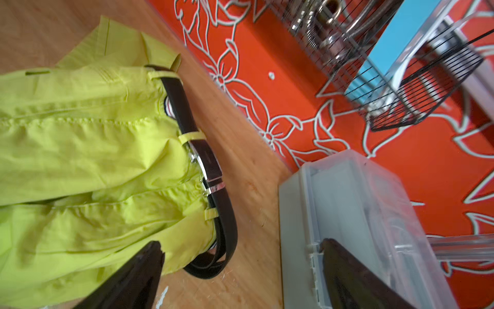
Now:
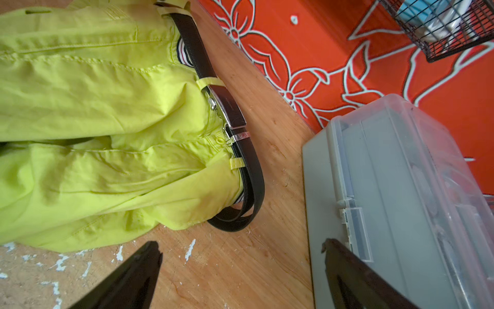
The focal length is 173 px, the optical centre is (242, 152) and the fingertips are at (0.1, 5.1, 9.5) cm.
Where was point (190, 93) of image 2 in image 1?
[172, 145]
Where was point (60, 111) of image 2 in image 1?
[46, 172]
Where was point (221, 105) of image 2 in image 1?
[200, 159]
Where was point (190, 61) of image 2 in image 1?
[174, 116]
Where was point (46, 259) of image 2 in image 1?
out of view
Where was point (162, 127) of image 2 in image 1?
[144, 176]
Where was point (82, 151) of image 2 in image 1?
[62, 208]
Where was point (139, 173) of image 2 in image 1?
[116, 227]
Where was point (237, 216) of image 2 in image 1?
[211, 263]
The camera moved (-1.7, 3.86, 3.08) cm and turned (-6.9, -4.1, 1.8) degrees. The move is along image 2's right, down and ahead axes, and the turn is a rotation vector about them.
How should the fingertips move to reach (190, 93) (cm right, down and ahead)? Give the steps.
In image 1: (172, 145)
Lens distortion: small
Without the rotation = (172, 145) rotated by (6.9, 4.1, -1.8) degrees = (185, 126)
Shift in y = 126 - 93 = 33 px
Pixels from centre = 126 - 152 = -26 px
Depth = (focal length × move down - pixels from centre × move ahead) / shift = (173 × 3.86 - (-26) × 3.08) / 33 = (667.78 - (-80.08)) / 33 = 747.86 / 33 = 22.7 cm
Right of the camera ≈ -6.8 cm
Down from the camera ≈ -7.2 cm
Offset = (right, down, depth) - fingertips = (-6.8, -7.2, 22.7) - (0.1, 5.1, 9.5) = (-6.9, -12.3, 13.2) cm
If I closed now, would that point be between the fingertips? no
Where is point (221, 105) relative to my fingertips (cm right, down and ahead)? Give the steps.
In image 1: (200, 159)
Lens distortion: small, but non-square pixels can throw off triangulation
Estimated depth ≈ 22.6 cm
Right of the camera ≈ -2.7 cm
Down from the camera ≈ -5.7 cm
Offset = (right, down, depth) - fingertips = (-2.7, -5.7, 22.6) - (0.1, 5.1, 9.5) = (-2.8, -10.8, 13.1) cm
If I closed now, would that point be between the fingertips? no
